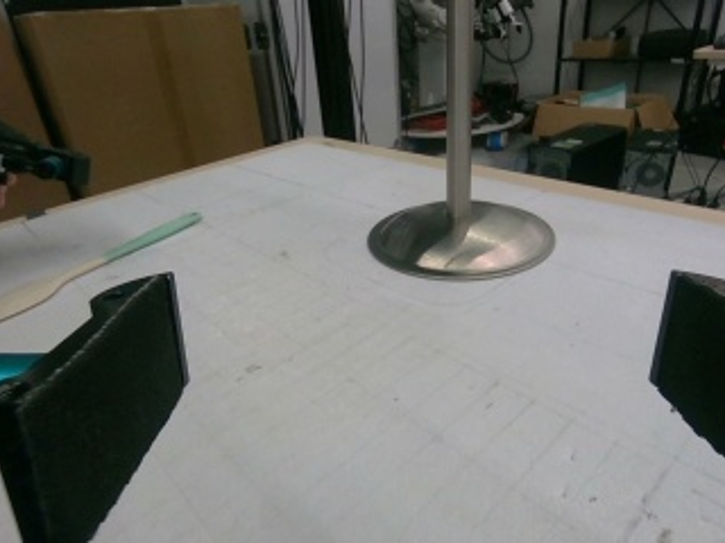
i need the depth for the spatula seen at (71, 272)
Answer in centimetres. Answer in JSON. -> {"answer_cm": 41.0}
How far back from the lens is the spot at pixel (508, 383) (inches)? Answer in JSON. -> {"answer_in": 9.6}
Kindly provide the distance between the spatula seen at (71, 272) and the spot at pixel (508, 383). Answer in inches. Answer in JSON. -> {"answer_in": 14.2}
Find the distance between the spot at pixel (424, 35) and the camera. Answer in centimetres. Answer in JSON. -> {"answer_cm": 277.3}
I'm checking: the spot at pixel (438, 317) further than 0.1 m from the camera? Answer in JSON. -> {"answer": true}
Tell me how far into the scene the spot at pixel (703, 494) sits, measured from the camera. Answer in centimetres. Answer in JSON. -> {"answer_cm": 18.0}
